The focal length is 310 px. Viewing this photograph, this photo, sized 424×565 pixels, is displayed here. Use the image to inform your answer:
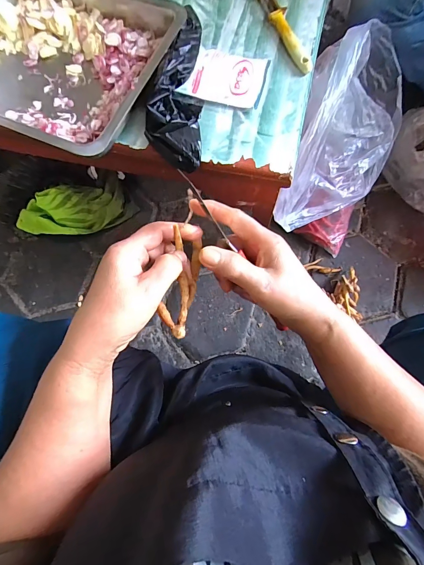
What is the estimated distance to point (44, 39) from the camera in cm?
47.4

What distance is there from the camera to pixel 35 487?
23.0 centimetres

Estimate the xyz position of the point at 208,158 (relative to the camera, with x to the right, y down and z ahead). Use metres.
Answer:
(-0.004, -0.169, 0.421)

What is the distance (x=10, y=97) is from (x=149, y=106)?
9.07 inches

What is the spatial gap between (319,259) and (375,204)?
20.6 cm

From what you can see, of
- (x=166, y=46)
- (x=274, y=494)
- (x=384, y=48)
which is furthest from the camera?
(x=384, y=48)

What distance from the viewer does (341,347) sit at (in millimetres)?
273

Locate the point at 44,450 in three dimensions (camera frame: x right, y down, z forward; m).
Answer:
(-0.127, 0.128, 0.234)

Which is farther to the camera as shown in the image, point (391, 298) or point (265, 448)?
point (391, 298)

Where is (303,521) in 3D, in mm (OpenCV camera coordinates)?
(54, 139, 180)

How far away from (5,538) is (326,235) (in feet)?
2.303

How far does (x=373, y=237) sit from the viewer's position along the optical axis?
2.446 ft

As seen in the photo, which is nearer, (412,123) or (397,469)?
(397,469)

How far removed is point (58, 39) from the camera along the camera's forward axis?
0.476 meters

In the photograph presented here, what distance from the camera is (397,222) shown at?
757 millimetres

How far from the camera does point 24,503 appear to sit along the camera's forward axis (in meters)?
0.228

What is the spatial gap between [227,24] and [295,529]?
62.2 cm

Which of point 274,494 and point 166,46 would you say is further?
point 166,46

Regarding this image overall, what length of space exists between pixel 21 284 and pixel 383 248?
878 mm

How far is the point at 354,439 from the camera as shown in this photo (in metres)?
0.220

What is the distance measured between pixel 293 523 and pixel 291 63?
0.540 m

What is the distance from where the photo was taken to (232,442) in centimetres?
20.7

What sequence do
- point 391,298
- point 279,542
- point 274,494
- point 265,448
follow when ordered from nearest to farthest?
point 279,542 → point 274,494 → point 265,448 → point 391,298
